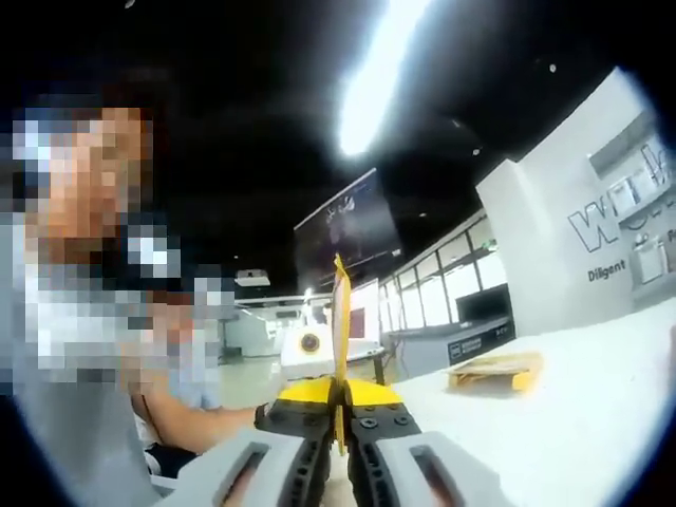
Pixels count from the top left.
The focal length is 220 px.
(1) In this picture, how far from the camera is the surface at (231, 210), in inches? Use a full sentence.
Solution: The z-distance from the camera to the surface at (231, 210) is 107 inches.
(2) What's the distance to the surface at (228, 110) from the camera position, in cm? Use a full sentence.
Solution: The distance between the lens and the surface at (228, 110) is 144 centimetres.
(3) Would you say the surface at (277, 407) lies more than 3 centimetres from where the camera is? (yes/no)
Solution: Yes
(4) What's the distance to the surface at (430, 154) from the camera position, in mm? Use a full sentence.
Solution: The surface at (430, 154) appears at a camera distance of 2227 millimetres.
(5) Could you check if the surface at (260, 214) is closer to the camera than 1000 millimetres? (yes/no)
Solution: No
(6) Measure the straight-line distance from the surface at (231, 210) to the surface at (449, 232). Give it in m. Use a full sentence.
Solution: The actual distance between the surface at (231, 210) and the surface at (449, 232) is close to 3.89 metres.
